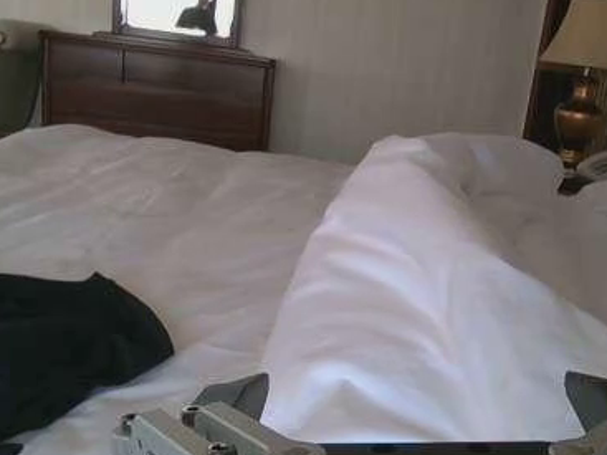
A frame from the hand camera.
The spot at (594, 348) sits 355mm from the camera.
The range from the camera to the spot at (253, 128) is 3475mm.
Of the two, the spot at (156, 255) and the spot at (465, 368), the one nearest the camera is the spot at (465, 368).
